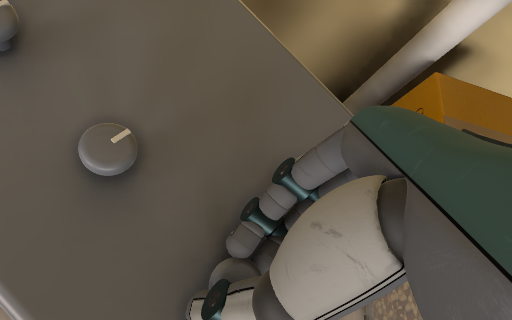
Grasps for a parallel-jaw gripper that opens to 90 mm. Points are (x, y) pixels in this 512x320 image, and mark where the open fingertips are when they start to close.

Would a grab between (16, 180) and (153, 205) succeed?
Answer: No

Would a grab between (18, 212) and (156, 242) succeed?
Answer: No

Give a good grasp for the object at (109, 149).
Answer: [[57, 165], [158, 153]]

